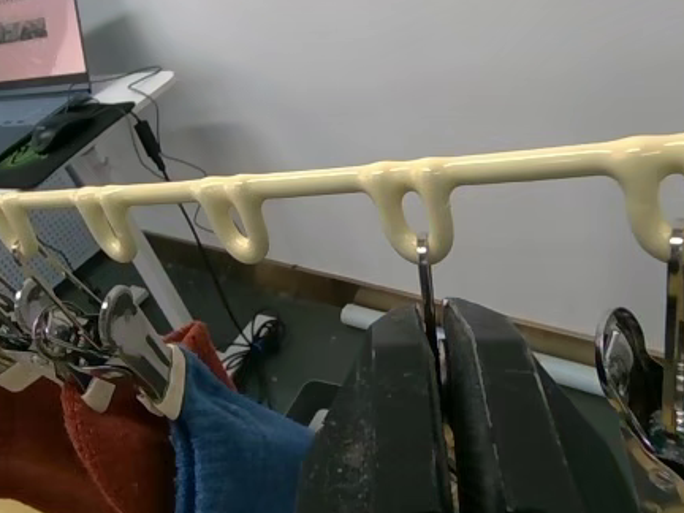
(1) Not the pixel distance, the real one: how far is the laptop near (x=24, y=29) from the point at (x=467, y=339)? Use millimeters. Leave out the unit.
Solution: 1445
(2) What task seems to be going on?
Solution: The gripper seems to be handling a clip on a hanging rail, perhaps to hang or remove cloths.
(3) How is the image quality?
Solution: Fairly clear, slightly soft, with adequate indoor light.
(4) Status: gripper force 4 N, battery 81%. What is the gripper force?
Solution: The gripper force is 4 N.
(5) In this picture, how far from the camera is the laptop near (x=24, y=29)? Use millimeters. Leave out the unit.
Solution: 1279
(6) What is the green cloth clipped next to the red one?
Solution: That cloth is blue, not green.
